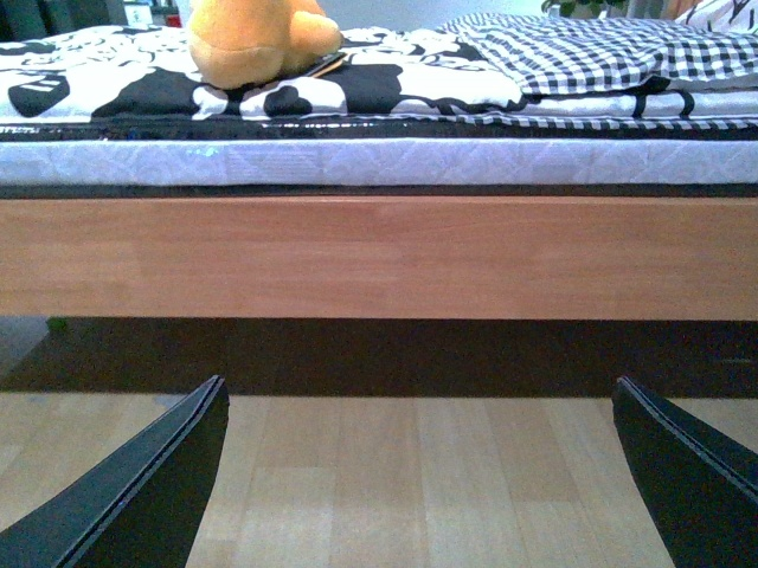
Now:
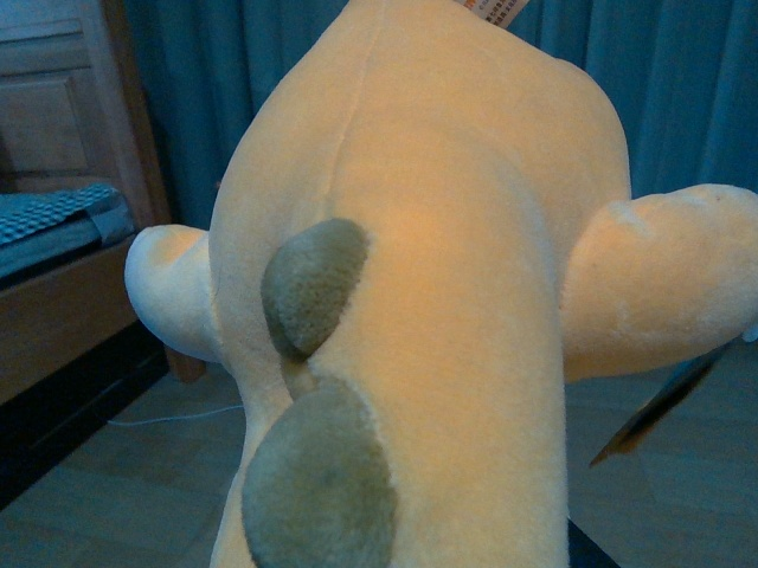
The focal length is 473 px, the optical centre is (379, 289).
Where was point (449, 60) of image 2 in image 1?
out of view
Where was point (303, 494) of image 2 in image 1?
moved
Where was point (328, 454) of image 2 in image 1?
moved
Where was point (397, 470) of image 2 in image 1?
moved
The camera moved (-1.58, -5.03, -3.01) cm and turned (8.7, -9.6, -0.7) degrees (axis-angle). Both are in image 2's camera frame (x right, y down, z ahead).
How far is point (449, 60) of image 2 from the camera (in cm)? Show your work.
Match in image 1: out of view, so can't triangulate
Depth by eye ≈ 10.5 cm
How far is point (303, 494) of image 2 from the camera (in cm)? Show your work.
Match in image 1: it moved, so can't triangulate
Depth by eye ≈ 5.2 cm
